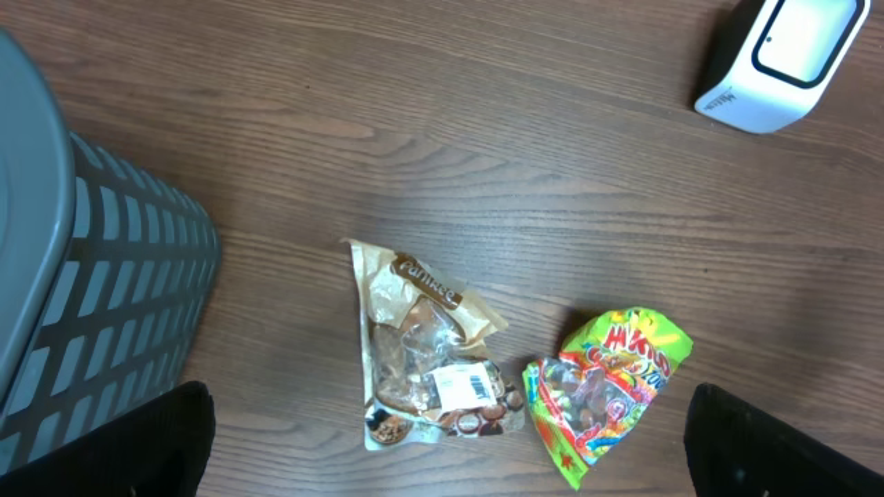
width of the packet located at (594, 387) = 93 millimeters
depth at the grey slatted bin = 215 millimeters
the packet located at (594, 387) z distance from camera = 400 millimeters
